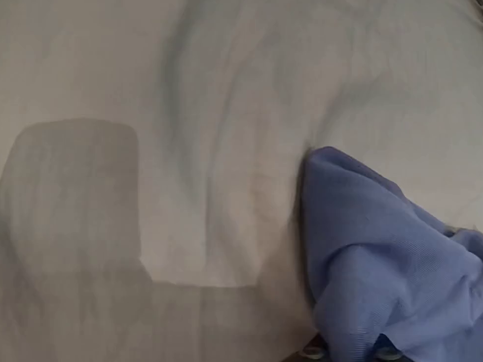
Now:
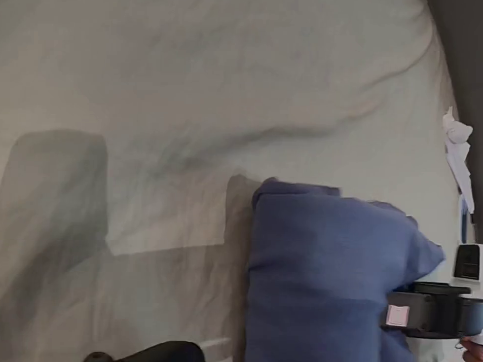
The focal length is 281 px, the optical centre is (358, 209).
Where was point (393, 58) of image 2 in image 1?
out of view
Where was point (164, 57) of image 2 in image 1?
[440, 166]
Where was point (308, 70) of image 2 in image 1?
[472, 155]
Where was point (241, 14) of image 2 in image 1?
[450, 126]
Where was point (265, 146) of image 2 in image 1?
[467, 208]
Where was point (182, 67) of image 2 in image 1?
[445, 170]
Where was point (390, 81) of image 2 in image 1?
out of view
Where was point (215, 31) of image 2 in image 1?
[447, 142]
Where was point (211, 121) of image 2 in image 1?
[456, 199]
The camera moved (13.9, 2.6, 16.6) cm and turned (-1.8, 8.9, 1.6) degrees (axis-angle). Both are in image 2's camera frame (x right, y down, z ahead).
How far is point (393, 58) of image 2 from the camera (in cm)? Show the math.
Same point in image 1: out of view, so can't triangulate
Depth by eye: about 40.3 cm
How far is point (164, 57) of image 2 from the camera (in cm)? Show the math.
Same point in image 1: (440, 166)
Lens distortion: too large to triangulate
Depth by eye: about 11.0 cm
